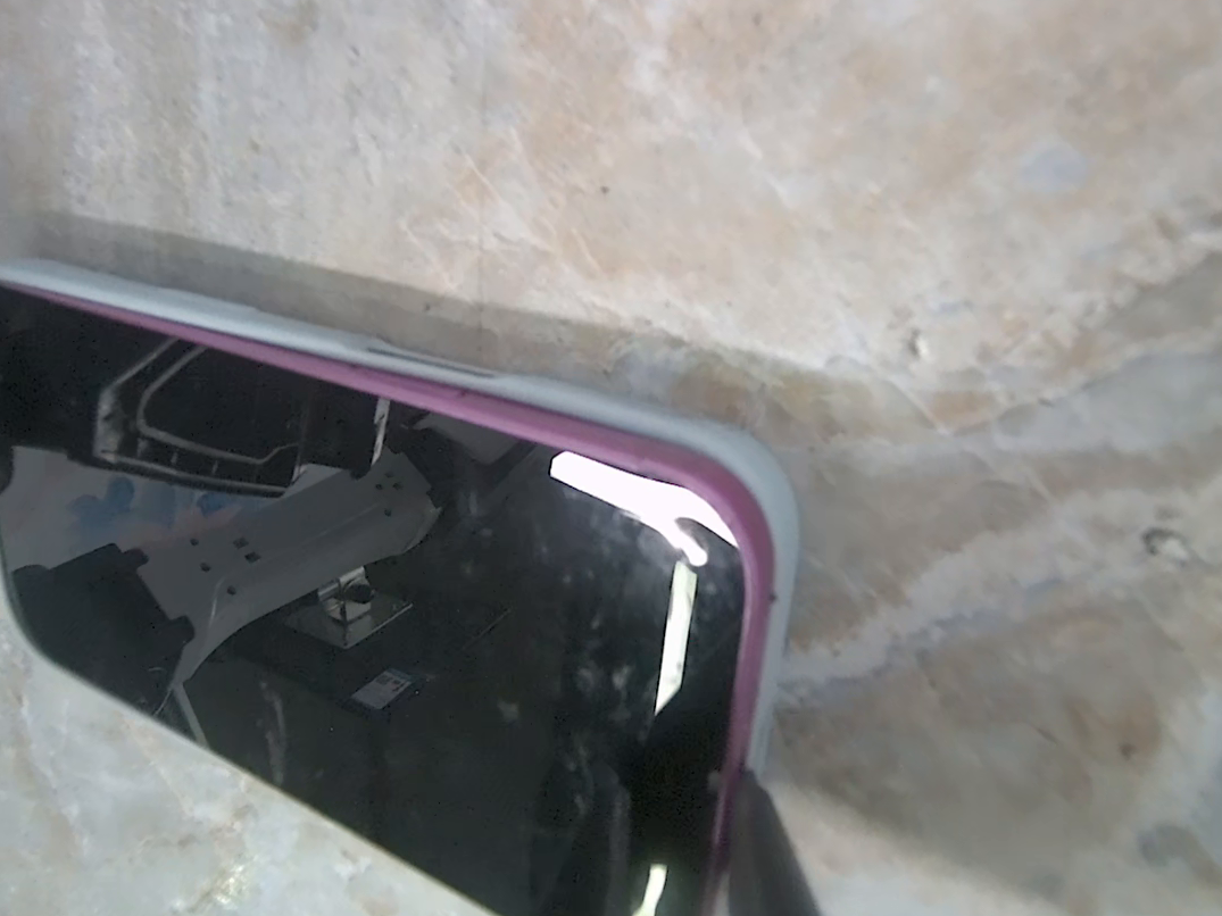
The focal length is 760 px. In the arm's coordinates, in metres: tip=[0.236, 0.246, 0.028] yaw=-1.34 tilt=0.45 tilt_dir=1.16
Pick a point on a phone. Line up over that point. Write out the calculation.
Phone: pixel (429, 579)
Going straight down, the gripper lands at: (675, 820)
Error right in the image ≈ -0.036 m
Error up in the image ≈ 0.025 m
Image right, in the arm's axes = (cos(yaw), sin(yaw)) = (cos(-1.34), sin(-1.34)) = (0.229, -0.973)
Image up, in the arm's axes = (-sin(yaw), cos(yaw)) = (0.973, 0.229)
Move = error right · image right + error up · image up = -0.036 · (0.229, -0.973) + 0.025 · (0.973, 0.229) = (0.016, 0.041) m
New position = tip + move = (0.236, 0.246) + (0.016, 0.041) = (0.252, 0.287) m
Length of the move = √(0.016² + 0.041²) = 0.044 m
Lined up before the move (within 0.02 m)? 0.044 ≥ 0.02, so no
